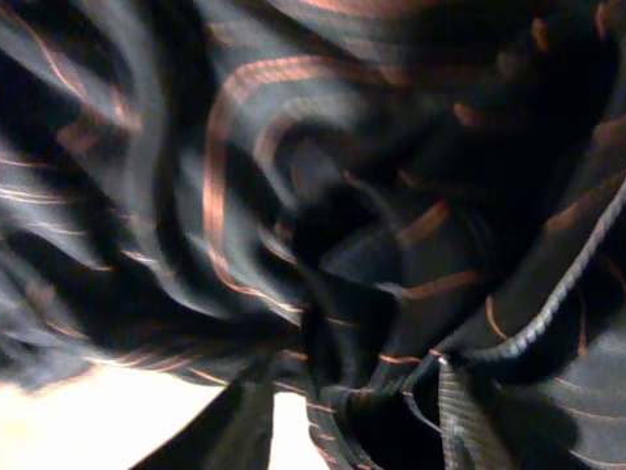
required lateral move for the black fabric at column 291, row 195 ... Left.
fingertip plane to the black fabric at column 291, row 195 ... 2.9 cm.
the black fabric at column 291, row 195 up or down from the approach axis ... Up.
